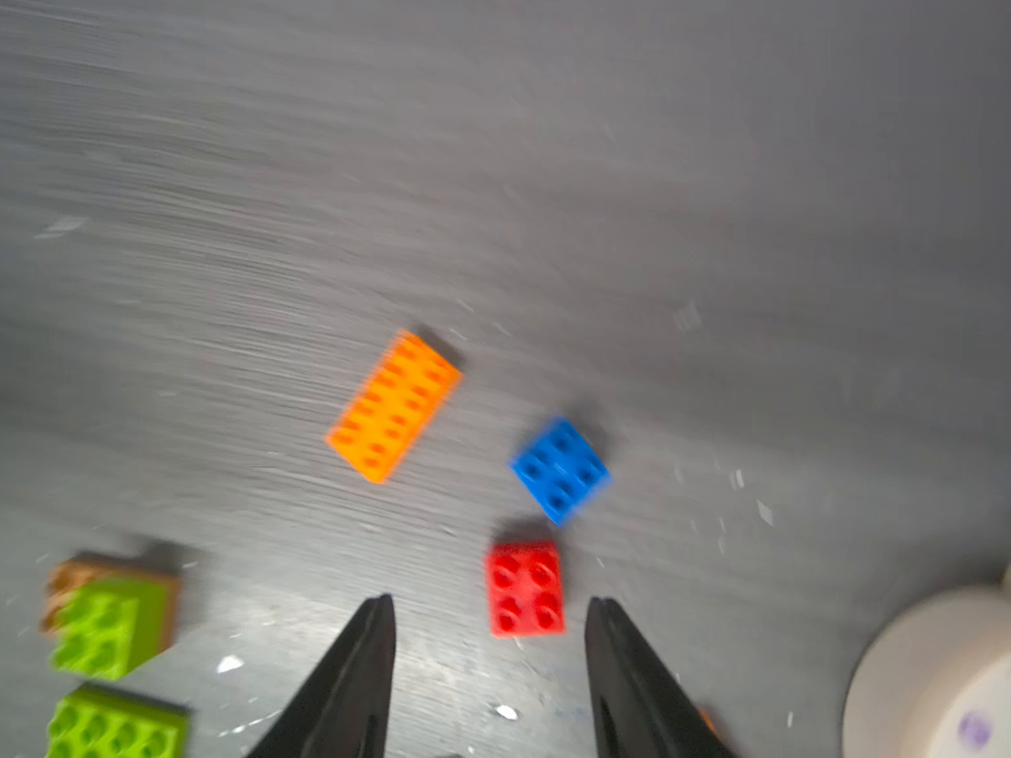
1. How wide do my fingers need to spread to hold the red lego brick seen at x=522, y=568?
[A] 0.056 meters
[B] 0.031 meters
[B]
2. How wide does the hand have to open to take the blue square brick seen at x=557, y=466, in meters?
0.031 meters
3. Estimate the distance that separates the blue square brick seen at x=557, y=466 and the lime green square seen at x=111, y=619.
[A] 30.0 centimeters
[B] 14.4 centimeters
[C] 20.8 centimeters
[C]
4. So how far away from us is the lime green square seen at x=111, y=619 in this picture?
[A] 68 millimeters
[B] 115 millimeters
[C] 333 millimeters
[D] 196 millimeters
[D]
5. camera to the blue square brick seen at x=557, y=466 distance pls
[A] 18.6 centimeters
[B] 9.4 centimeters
[A]
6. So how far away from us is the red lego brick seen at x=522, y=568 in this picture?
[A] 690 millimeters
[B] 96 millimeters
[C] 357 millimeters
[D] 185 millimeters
[D]
